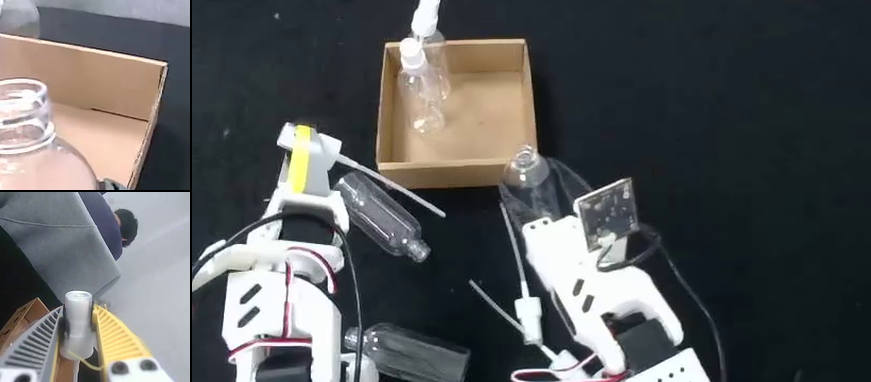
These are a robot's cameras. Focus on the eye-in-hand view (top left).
Which is nearer in depth, the spot at (x=47, y=178) or the spot at (x=15, y=7)? Reply in plain English.
Answer: Looking at the spot at (x=47, y=178) and the spot at (x=15, y=7), what sits nearer the lens is the spot at (x=47, y=178).
Which is nearer in depth, the spot at (x=157, y=95) or the spot at (x=75, y=36)? Reply in plain English.
Answer: Looking at the spot at (x=157, y=95) and the spot at (x=75, y=36), what sits nearer the lens is the spot at (x=157, y=95).
Which is nearer in depth, the spot at (x=6, y=162) or the spot at (x=182, y=174)? Reply in plain English.
Answer: Looking at the spot at (x=6, y=162) and the spot at (x=182, y=174), what sits nearer the lens is the spot at (x=6, y=162).
How far away from the viewer does the spot at (x=189, y=33) sit? Reply in plain English.
Answer: By my estimate, the spot at (x=189, y=33) is 41.7 cm from the camera.
